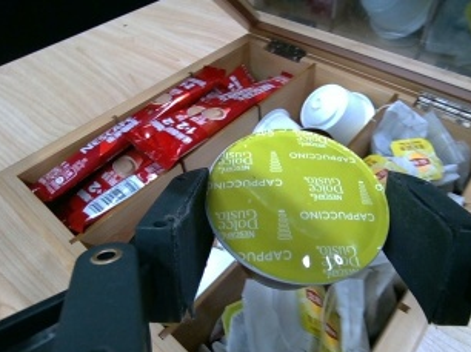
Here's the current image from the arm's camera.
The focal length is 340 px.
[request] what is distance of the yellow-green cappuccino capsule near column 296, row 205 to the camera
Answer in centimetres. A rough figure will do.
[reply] 8 centimetres.
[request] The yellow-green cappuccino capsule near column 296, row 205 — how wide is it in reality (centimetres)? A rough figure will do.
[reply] 5 centimetres.
